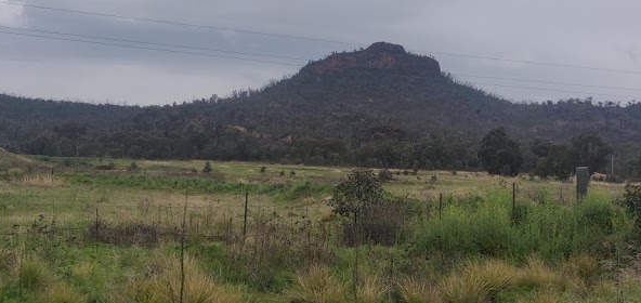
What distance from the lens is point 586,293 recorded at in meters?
7.73

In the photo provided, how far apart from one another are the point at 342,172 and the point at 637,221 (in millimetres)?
38988

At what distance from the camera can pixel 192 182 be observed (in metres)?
38.1

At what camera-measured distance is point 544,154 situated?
2426 inches

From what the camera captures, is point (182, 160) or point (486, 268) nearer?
point (486, 268)

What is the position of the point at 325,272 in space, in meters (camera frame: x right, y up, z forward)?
(0.07, -1.47, 7.91)

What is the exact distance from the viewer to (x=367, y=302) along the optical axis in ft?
22.8

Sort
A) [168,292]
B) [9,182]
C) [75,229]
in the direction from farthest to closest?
[9,182] > [75,229] > [168,292]

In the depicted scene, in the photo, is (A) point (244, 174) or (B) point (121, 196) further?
(A) point (244, 174)

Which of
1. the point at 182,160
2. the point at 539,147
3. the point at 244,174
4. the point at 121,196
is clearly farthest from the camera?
the point at 182,160

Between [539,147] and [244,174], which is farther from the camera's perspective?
[539,147]

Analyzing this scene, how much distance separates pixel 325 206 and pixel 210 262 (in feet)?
51.1

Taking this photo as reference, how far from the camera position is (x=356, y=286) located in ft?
23.9

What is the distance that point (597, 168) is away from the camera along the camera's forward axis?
58.8 meters

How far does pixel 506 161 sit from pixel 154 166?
31.7 meters

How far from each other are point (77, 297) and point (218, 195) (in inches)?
1023

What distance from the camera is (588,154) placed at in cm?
5742

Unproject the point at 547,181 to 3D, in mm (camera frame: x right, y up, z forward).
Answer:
(13728, -1804, 38423)

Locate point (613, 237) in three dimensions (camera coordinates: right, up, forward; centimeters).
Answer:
(491, -144, 1060)

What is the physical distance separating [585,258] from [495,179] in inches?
1376

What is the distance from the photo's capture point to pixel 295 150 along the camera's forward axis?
71402 millimetres

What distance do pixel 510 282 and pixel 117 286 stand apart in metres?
4.86

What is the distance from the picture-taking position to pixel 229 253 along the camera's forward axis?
9.51 meters
